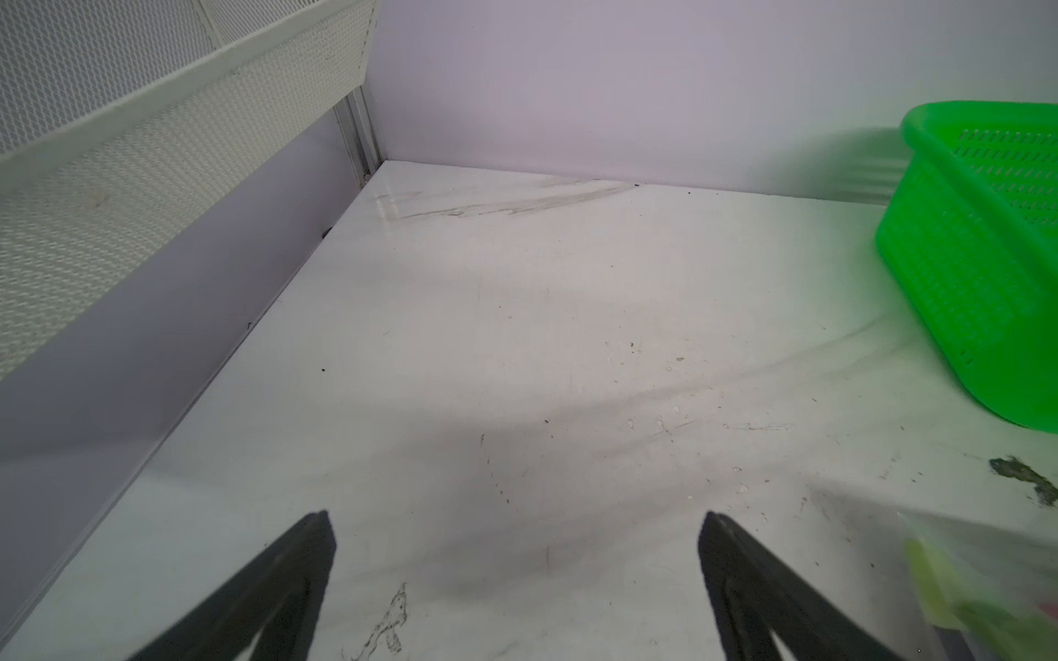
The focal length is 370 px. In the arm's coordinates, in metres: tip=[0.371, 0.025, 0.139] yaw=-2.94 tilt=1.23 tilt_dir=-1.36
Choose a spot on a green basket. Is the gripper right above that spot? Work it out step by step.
Green basket: at (953, 198)
Where the gripper would land: (523, 620)
Offset right in the image ≈ 0.292 m
Offset up in the image ≈ 0.197 m
Image right, in the arm's axes = (cos(yaw), sin(yaw)) = (cos(-2.94), sin(-2.94)) = (-0.980, -0.200)
Image up, in the arm's axes = (-sin(yaw), cos(yaw)) = (0.200, -0.980)
Move = offset right * image right + offset up * image up = 0.292 * (-0.980, -0.200) + 0.197 * (0.200, -0.980) = (-0.247, -0.251) m
New position = tip + move = (0.371, 0.025) + (-0.247, -0.251) = (0.124, -0.226) m
Length of the move = sqrt((-0.247)^2 + (-0.251)^2) = 0.352 m
Lined up (within 0.02 m)? 0.352 >= 0.02, so no
